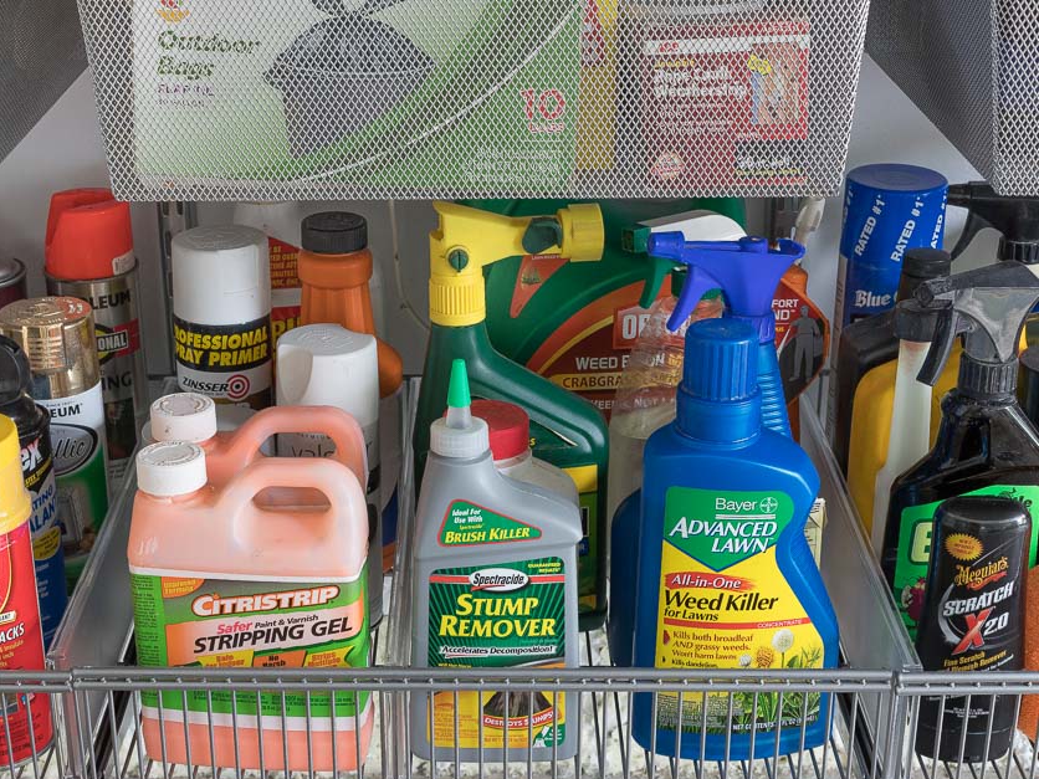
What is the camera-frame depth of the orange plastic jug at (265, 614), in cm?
84.6
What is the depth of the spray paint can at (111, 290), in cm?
111.7
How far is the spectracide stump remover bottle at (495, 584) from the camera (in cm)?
86.7
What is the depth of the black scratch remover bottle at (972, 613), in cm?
86.7
